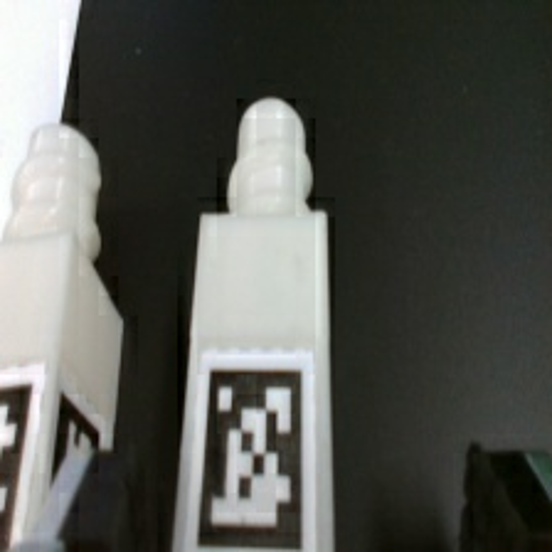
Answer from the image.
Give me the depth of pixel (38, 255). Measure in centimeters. The depth is 9.2 cm.
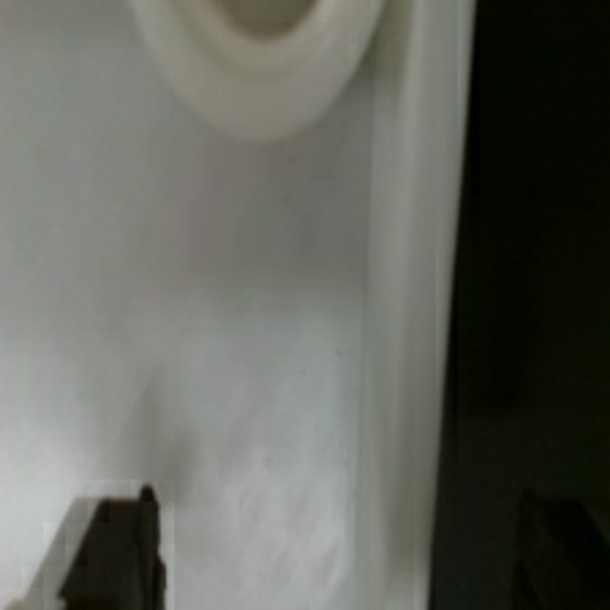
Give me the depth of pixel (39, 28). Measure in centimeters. The depth is 7.5 cm.
